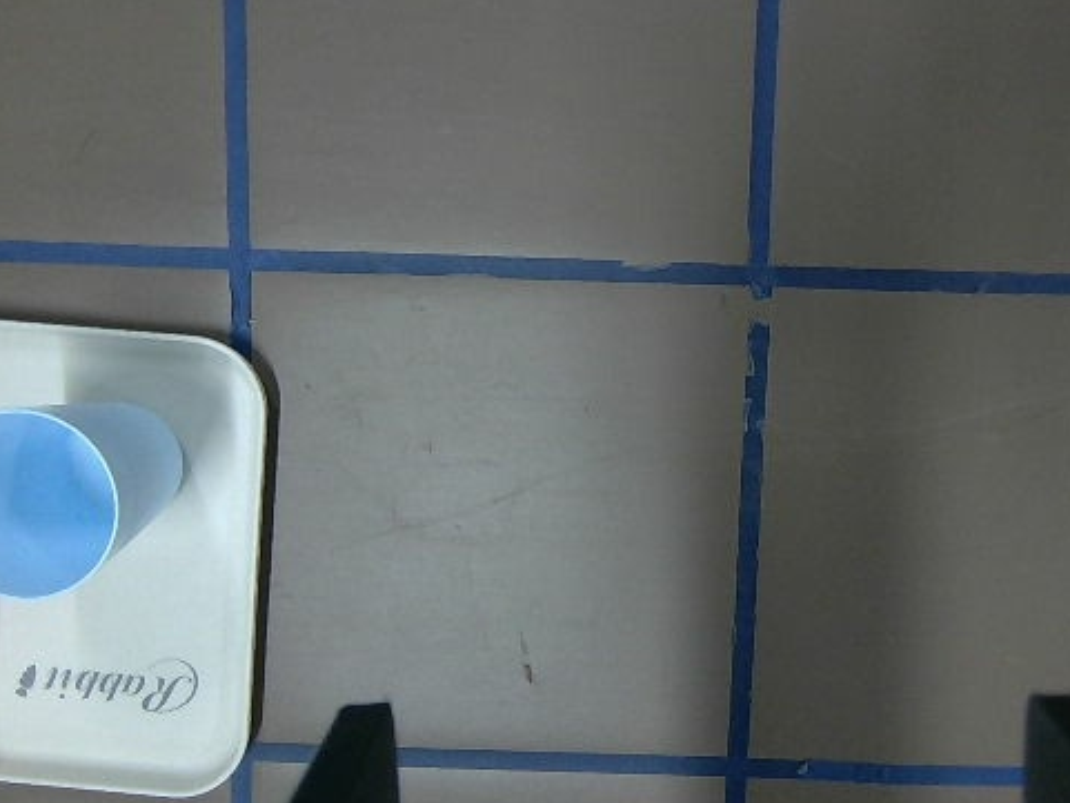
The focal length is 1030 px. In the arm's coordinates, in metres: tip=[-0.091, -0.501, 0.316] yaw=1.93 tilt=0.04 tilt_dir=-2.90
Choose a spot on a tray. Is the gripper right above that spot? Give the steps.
Tray: at (112, 686)
Where the gripper would land: (653, 425)
Error right in the image ~ -0.264 m
Error up in the image ~ -0.122 m
Image right, in the arm's axes = (cos(yaw), sin(yaw)) = (cos(1.93), sin(1.93)) = (-0.352, 0.936)
Image up, in the arm's axes = (-sin(yaw), cos(yaw)) = (-0.936, -0.352)
Move = error right * image right + error up * image up = -0.264 * (-0.352, 0.936) + (-0.122) * (-0.936, -0.352) = (0.207, -0.204) m
Target = tip + move = (-0.091, -0.501) + (0.207, -0.204) = (0.116, -0.705) m
Length of the move = sqrt(0.207**2 + (-0.204)**2) = 0.291 m
Lined up (within 0.02 m)? 0.291 >= 0.02, so no
